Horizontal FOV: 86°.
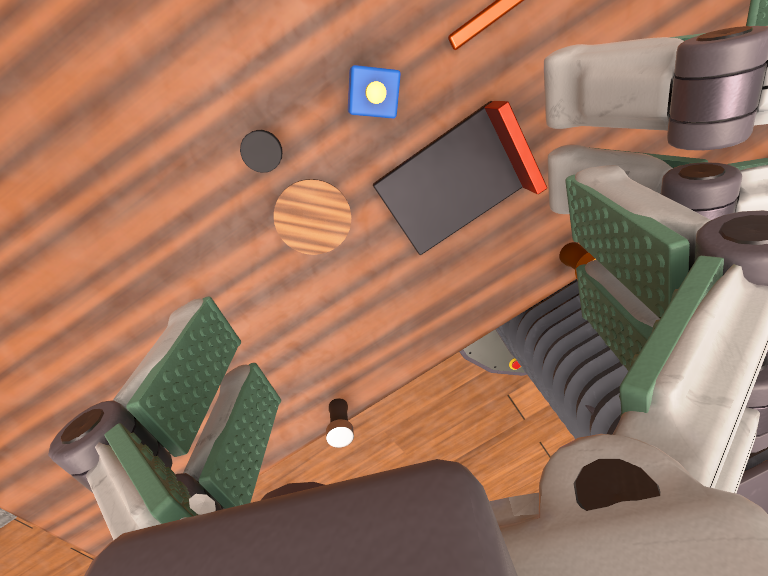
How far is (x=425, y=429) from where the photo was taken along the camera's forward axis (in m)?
1.770

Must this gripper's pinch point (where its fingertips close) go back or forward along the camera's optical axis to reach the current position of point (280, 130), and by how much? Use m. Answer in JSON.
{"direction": "forward", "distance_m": 0.355}

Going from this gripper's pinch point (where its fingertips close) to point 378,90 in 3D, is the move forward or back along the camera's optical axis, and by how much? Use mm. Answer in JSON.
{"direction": "forward", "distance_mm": 308}

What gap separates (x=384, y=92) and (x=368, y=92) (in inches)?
0.69

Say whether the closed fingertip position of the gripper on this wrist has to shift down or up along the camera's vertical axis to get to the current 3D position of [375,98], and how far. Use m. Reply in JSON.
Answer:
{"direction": "up", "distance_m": 0.212}

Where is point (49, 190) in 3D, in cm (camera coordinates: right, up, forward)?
(-39.4, 11.5, 48.2)

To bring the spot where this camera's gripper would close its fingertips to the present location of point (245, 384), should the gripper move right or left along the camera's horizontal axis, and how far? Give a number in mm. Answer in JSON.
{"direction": "left", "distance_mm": 52}

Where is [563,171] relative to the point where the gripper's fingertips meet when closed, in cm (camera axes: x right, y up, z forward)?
(5.4, 4.4, 0.1)

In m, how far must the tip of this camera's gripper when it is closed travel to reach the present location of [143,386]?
0.076

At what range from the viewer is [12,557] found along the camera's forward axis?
1742 mm

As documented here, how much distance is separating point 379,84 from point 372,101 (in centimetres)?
1.8

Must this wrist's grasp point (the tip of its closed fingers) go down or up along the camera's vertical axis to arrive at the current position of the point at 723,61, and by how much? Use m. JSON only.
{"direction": "up", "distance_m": 0.051}

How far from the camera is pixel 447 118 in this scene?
512 mm

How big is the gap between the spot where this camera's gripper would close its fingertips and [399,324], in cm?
49.8

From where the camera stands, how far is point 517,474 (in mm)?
1984

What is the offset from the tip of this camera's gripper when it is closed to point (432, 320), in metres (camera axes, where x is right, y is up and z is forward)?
(0.070, -0.045, 0.500)

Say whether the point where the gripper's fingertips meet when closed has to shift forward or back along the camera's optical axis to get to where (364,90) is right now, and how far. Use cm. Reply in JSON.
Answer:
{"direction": "forward", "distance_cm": 31.8}

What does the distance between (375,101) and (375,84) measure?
17mm

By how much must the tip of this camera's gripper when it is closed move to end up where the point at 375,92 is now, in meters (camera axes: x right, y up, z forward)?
(-0.015, 0.217, 0.308)

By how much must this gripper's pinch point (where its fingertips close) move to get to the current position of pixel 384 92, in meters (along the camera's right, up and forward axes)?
(-0.005, 0.218, 0.310)
